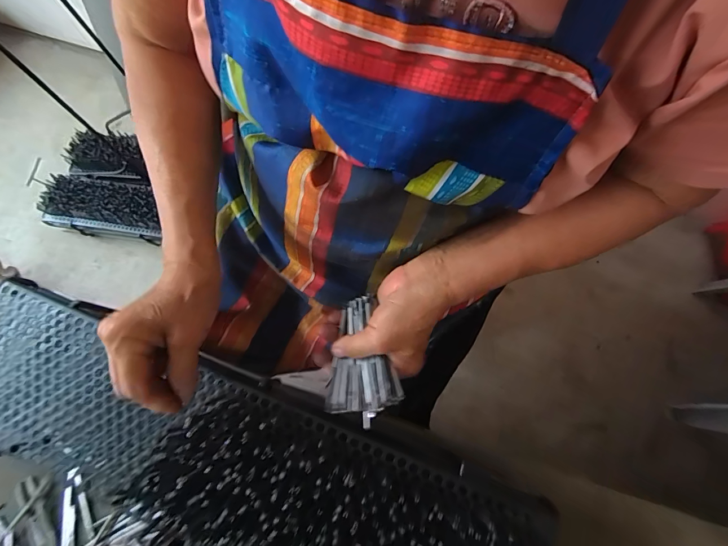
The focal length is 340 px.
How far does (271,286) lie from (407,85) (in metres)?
0.358

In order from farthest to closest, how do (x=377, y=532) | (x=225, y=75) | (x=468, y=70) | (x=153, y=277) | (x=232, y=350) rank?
(x=153, y=277)
(x=232, y=350)
(x=377, y=532)
(x=225, y=75)
(x=468, y=70)

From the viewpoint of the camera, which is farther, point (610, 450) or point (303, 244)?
point (610, 450)

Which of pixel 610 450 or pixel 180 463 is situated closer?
pixel 180 463

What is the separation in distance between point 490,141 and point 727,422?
3.212 feet

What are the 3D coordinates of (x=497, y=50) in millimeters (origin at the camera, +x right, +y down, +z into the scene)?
(56, -93, 143)

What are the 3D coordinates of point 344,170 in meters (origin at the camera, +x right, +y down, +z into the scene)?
(-0.015, -0.080, 0.266)

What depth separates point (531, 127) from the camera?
175 mm

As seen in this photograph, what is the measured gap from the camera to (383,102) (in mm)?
162

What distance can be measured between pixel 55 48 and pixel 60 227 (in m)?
0.650

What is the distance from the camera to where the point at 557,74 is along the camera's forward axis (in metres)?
0.152

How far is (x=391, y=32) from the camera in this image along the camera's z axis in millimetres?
141

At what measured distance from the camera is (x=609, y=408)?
2.876ft

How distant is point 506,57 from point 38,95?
158.6cm

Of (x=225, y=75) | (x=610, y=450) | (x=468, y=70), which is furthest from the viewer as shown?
(x=610, y=450)

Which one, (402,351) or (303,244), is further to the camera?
(303,244)

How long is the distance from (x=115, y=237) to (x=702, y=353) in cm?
162.7

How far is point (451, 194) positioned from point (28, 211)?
1.356 meters

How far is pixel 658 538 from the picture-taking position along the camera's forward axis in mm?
393

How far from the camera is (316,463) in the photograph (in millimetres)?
291

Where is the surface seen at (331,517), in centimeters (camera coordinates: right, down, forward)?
(-2.6, 19.9, 27.9)

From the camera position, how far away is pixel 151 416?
0.330m

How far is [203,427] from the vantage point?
0.297m
